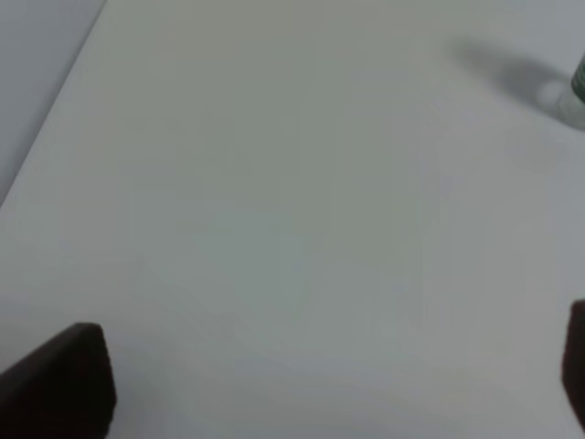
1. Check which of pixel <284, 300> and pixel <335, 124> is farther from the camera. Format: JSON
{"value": "pixel <335, 124>"}
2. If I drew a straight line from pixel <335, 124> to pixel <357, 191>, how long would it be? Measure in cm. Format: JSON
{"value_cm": 6.9}
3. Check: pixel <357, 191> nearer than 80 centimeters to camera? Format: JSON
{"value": true}
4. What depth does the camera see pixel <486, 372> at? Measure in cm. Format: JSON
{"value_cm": 33.2}
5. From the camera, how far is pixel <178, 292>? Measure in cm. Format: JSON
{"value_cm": 35.9}
